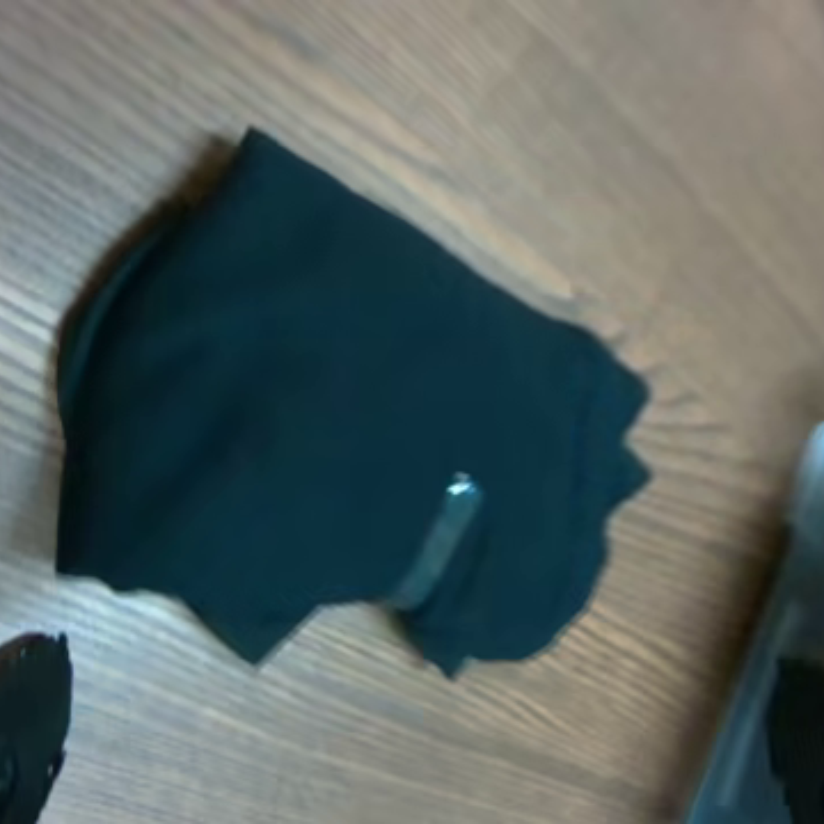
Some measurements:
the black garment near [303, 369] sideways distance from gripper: Left by 3.8 cm
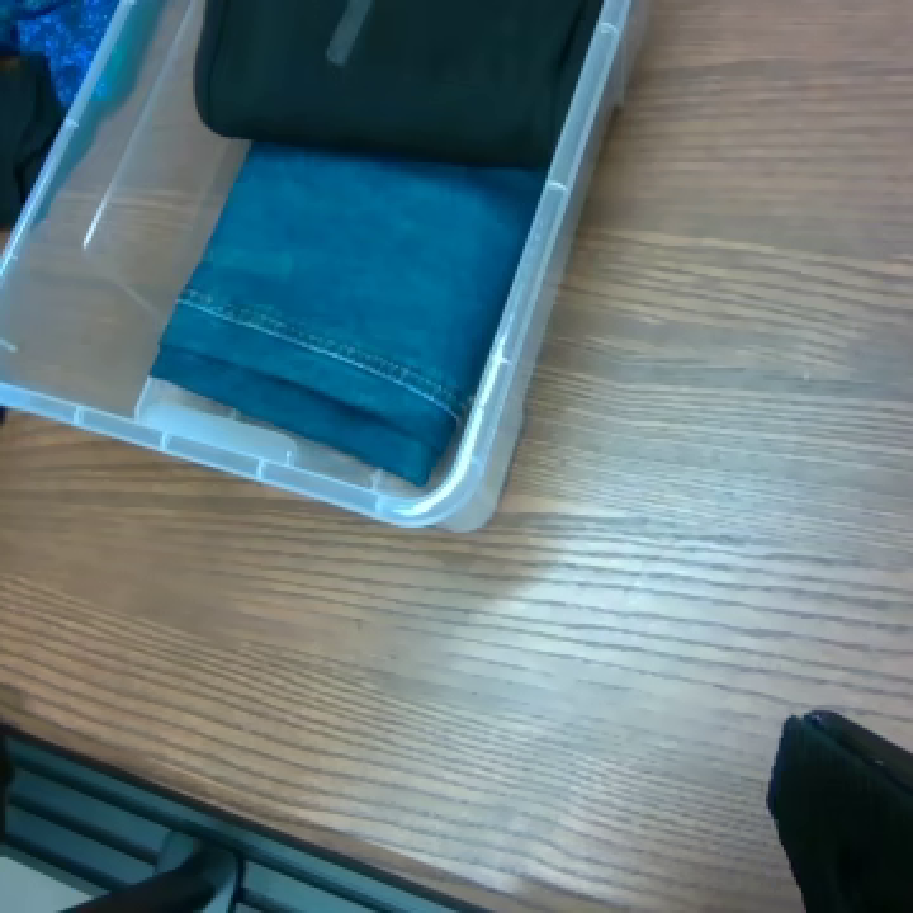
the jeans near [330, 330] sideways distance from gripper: Left by 3.3 cm
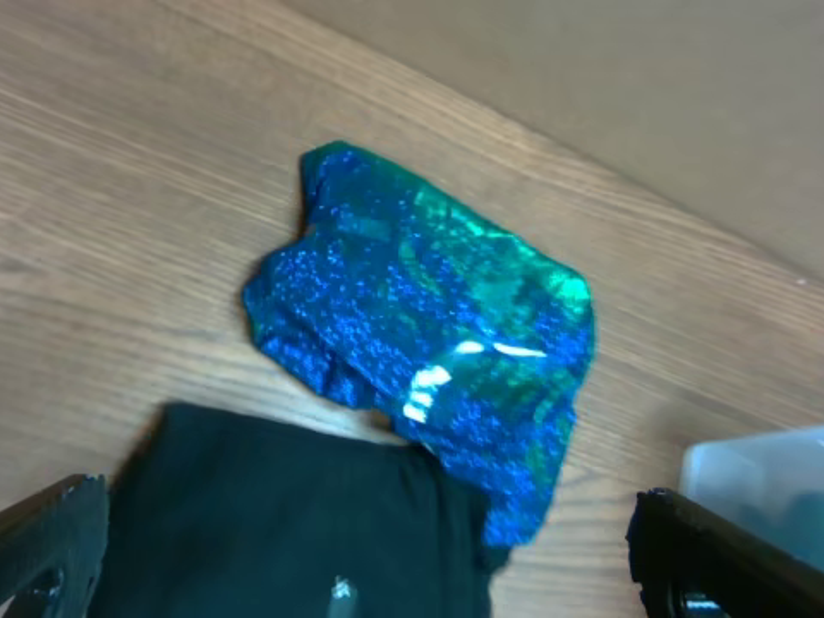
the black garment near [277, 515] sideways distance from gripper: Left by 5.1 cm
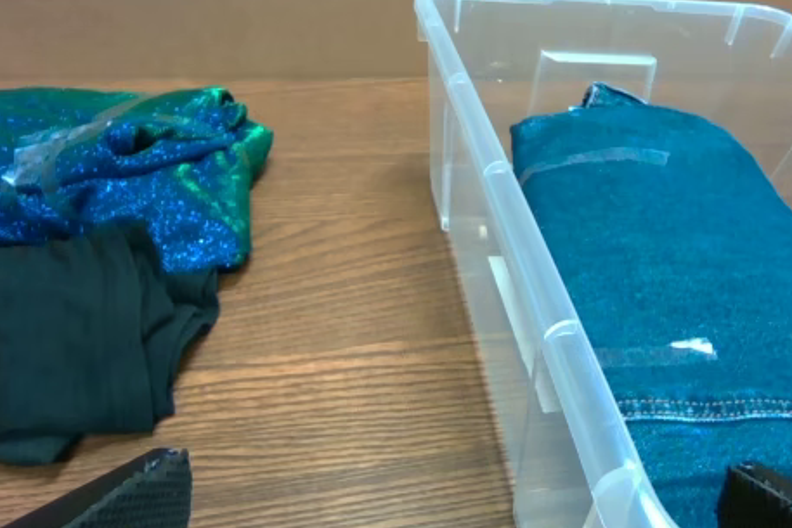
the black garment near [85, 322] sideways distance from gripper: Left by 17.4 cm
